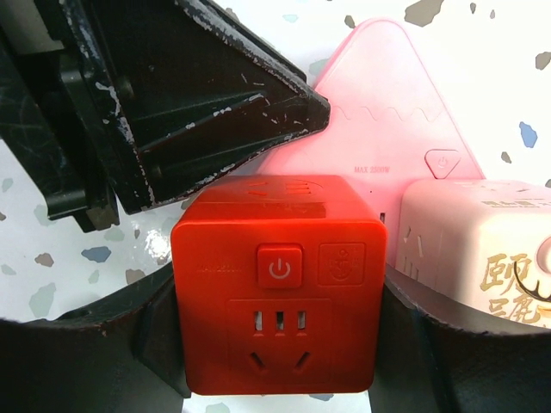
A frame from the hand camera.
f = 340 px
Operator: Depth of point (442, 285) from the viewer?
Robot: 11.5 centimetres
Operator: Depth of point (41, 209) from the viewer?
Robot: 18.2 centimetres
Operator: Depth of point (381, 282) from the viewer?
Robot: 9.4 centimetres
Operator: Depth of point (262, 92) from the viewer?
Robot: 10.4 centimetres
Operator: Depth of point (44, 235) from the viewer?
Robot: 18.3 centimetres
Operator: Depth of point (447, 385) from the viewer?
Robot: 6.3 centimetres
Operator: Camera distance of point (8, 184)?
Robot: 18.0 centimetres
